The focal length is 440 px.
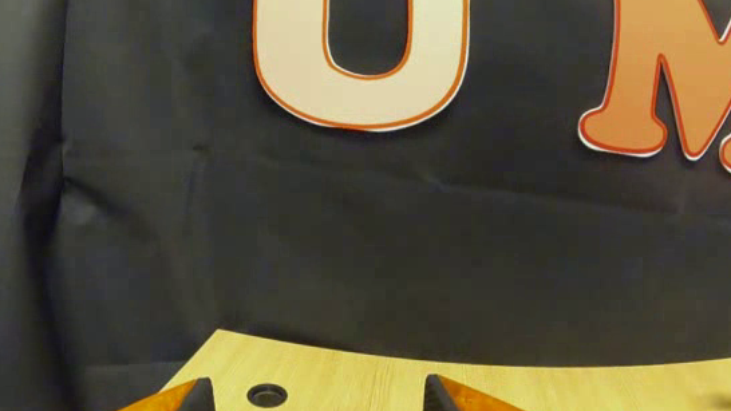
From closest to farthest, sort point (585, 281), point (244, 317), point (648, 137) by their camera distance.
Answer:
point (648, 137)
point (585, 281)
point (244, 317)

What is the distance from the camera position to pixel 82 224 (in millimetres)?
542

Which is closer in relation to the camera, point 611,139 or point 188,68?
point 611,139

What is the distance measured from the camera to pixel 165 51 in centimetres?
53.6

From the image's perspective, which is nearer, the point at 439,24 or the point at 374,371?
the point at 439,24

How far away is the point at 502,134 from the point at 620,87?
0.163 metres

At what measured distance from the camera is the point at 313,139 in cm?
54.9

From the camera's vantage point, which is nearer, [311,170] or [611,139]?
[611,139]

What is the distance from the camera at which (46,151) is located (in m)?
0.481

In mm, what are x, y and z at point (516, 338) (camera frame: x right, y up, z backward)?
(223, -216, -570)

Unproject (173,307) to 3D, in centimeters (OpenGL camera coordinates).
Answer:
(-31.7, -19.4, -64.3)

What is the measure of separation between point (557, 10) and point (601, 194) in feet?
0.839

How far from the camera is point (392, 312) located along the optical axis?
0.602 meters

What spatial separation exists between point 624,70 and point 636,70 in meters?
0.016

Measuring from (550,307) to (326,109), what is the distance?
43.0 centimetres

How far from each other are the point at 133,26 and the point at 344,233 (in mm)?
459

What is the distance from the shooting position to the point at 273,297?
2.088 ft

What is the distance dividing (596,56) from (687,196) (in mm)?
232

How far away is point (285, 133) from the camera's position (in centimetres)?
55.7

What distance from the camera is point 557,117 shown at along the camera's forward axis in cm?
46.0

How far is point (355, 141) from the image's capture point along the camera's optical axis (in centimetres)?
53.7

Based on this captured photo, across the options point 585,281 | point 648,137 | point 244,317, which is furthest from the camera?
point 244,317

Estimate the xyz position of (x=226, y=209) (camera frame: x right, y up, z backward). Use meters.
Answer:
(-0.205, -0.006, -0.610)
